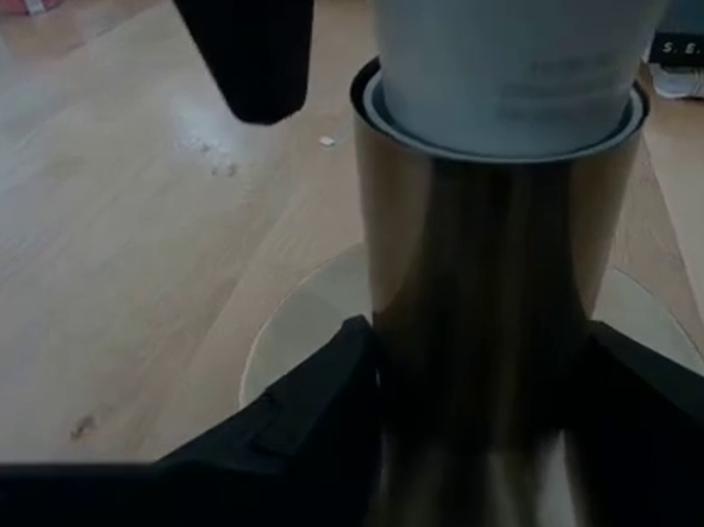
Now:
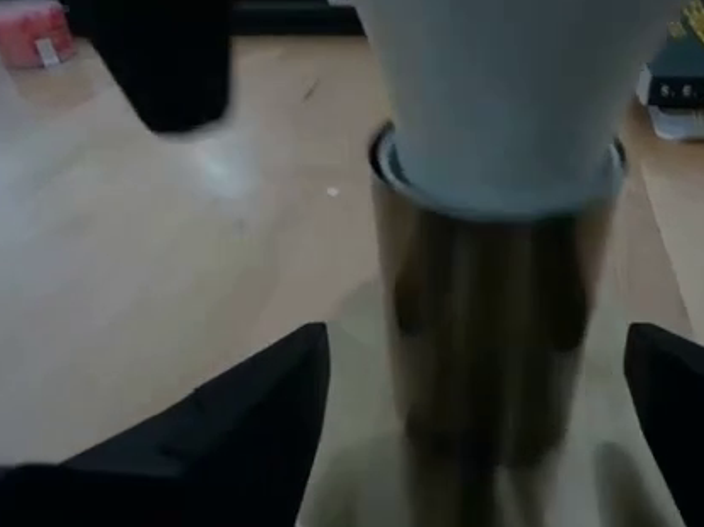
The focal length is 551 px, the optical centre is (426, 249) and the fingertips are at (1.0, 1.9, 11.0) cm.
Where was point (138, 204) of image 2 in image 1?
[124, 152]
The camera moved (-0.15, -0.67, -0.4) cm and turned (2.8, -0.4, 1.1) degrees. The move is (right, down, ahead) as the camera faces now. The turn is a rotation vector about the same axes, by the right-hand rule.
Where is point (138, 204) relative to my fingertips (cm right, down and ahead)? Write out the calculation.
Same point in image 1: (124, 152)
Lens distortion: small
Without the rotation = (124, 152) rotated by (-2.8, 0.4, -1.1) degrees = (130, 186)
Disparity in y = 186 - 204 = -18 px
Pixels from centre = 186 - 249 = -63 px
Depth = (focal length * move down - pixels from centre * move ahead) / disparity = (551 * (-0.67) - (-63) * (-0.4)) / (-18) = (-369.17 - 25.2) / (-18) = -394.37 / (-18) = 21.9 cm
Right of the camera = (x - centre x) * depth / focal length = (138 - 426) * 21.9 / 551 = -11.4 cm
Down from the camera = (y - centre y) * depth / focal length = (204 - 249) * 21.9 / 551 = -1.8 cm
Offset = (right, down, depth) - fingertips = (-11.4, -1.8, 21.9) - (1.0, 1.9, 11.0) = (-12.4, -3.7, 10.9) cm
If I closed now, would that point be between the fingertips? no
